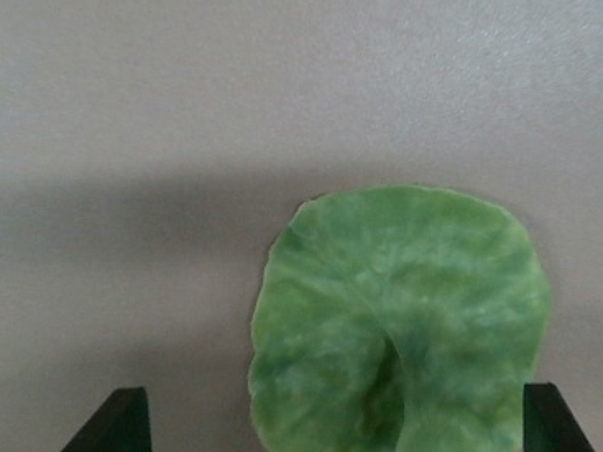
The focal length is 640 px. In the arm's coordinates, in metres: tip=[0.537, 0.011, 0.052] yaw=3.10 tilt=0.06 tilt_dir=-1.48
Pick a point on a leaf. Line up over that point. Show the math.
Leaf: pixel (396, 344)
Spot straight below the gripper: (346, 341)
Error right in the picture ≈ 0.016 m
Error up in the picture ≈ 0.000 m
Picture right, in the arm's axes = (cos(yaw), sin(yaw)) = (cos(3.10), sin(3.10)) = (-0.999, 0.042)
Picture up, in the arm's axes = (-sin(yaw), cos(yaw)) = (-0.042, -0.999)
Move = error right × picture right + error up × picture up = 0.016 × (-0.999, 0.042) + 0.000 × (-0.042, -0.999) = (-0.016, 0.001) m
New position = tip + move = (0.537, 0.011) + (-0.016, 0.001) = (0.521, 0.012) m
Length of the move = √((-0.016)² + 0.001²) = 0.016 m
Already lined up (within 0.02 m)? 0.016 < 0.02, so yes
